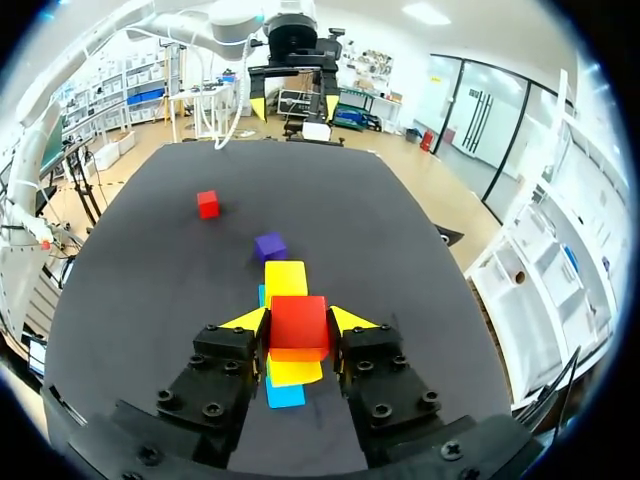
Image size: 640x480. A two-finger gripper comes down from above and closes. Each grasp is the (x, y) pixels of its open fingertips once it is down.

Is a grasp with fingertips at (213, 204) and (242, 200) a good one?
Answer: No

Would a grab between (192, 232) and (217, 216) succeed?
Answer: No

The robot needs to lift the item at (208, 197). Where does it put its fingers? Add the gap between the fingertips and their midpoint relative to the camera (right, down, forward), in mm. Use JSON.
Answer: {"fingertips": [[194, 211], [223, 205]], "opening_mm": 50, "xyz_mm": [-156, -40, 314]}

